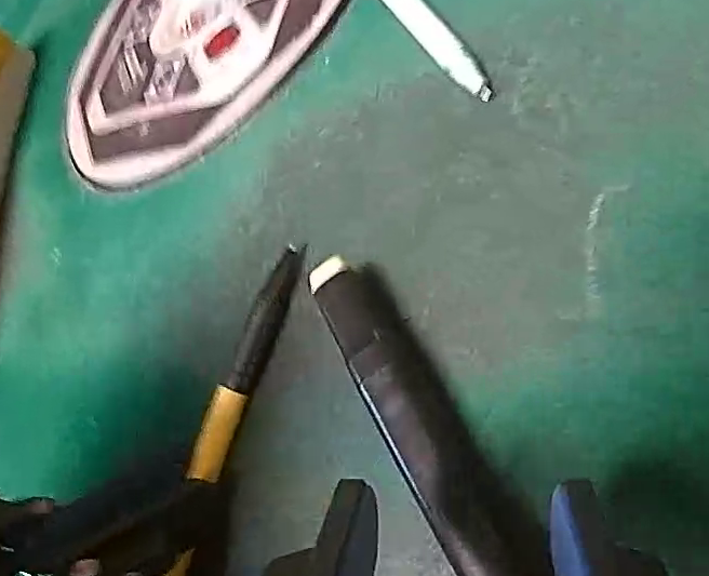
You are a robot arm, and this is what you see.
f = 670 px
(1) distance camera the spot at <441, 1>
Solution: 21.2 centimeters
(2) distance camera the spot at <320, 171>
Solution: 21.3 centimeters
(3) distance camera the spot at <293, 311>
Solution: 20.0 centimeters
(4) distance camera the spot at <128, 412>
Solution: 22.8 centimeters
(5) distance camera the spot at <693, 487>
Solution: 12.6 centimeters
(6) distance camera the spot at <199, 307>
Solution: 22.3 centimeters
